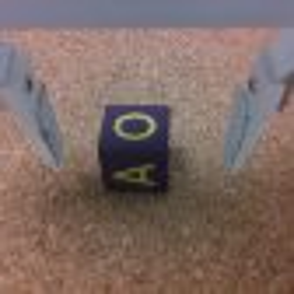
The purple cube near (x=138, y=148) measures 0.029 m across.
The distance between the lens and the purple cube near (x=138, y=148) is 0.160 m.
